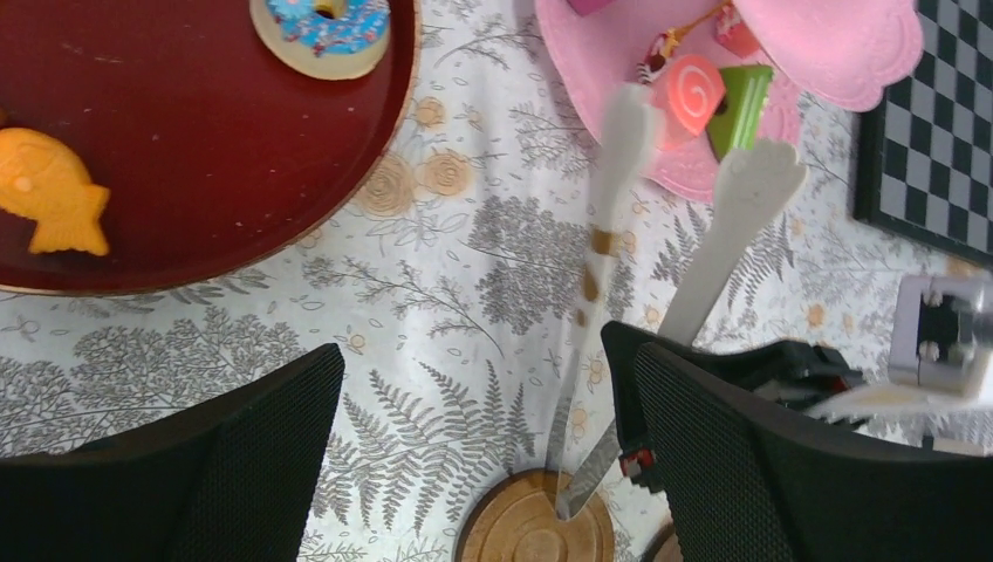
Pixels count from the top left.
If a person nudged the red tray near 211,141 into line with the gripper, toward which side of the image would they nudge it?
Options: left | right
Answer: right
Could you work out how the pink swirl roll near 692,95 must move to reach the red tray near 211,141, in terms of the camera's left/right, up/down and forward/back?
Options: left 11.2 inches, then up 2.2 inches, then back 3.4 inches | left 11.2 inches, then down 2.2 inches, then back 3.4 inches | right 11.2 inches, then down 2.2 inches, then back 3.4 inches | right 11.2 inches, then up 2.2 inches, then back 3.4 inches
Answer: left 11.2 inches, then down 2.2 inches, then back 3.4 inches
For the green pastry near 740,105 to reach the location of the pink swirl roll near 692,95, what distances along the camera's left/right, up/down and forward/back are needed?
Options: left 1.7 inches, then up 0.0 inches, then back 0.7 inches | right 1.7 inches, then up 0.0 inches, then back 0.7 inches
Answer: left 1.7 inches, then up 0.0 inches, then back 0.7 inches
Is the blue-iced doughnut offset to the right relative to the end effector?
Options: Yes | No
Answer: No
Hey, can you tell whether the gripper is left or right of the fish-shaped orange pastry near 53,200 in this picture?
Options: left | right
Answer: right
